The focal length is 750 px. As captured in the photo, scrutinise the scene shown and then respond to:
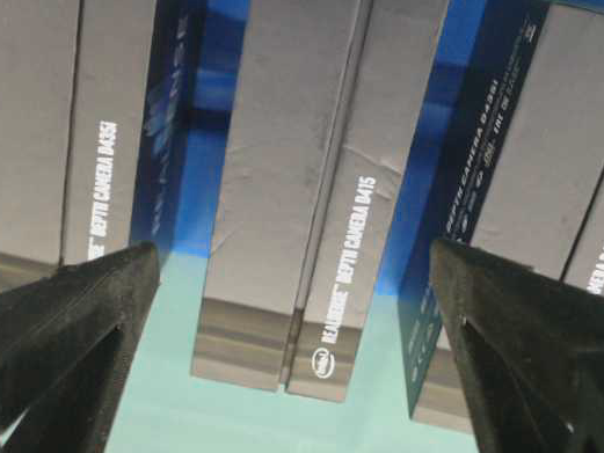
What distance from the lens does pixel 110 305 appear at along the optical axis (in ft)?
0.43

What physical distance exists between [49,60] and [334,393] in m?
0.14

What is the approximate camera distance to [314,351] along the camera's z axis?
0.25 metres

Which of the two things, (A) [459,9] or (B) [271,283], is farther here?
(A) [459,9]

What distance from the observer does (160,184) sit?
0.28m

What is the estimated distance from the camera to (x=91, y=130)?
0.754ft

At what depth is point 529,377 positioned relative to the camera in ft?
0.35

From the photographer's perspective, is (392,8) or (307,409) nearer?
(392,8)

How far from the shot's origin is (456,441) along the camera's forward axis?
406mm

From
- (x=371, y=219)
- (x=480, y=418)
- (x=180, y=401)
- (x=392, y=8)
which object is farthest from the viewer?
(x=180, y=401)

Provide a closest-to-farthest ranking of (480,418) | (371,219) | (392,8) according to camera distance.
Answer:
1. (480,418)
2. (392,8)
3. (371,219)

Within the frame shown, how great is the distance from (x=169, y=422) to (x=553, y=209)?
25.9 centimetres

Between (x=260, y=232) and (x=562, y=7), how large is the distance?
10.9cm

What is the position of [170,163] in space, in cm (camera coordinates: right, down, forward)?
(-5.0, -2.4, 29.0)

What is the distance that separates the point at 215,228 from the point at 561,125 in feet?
0.36

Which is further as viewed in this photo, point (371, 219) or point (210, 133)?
point (210, 133)

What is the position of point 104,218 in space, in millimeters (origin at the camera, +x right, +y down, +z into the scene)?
(-63, -3, 240)

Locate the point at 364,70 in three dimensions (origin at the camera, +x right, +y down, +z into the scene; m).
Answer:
(0.018, -0.045, 0.217)

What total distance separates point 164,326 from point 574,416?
30.8 centimetres

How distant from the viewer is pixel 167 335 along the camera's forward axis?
385 millimetres

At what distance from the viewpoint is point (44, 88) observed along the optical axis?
0.738 ft

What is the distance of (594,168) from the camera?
22.4 centimetres

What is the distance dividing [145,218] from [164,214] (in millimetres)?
36
